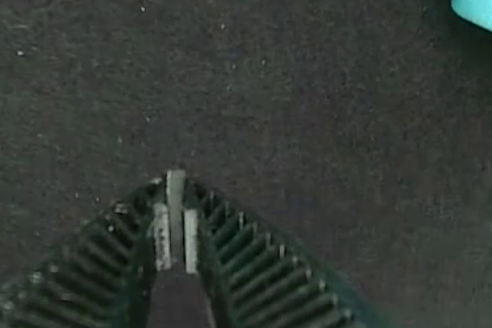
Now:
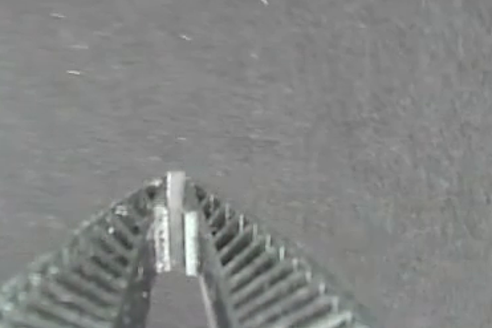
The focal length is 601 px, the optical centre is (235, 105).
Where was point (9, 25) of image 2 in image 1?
out of view
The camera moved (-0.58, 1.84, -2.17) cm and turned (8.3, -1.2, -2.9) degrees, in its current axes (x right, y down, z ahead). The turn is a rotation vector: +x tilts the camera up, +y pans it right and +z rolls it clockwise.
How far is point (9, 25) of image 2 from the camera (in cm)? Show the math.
Match in image 1: out of view, so can't triangulate
Depth ≈ 19.7 cm
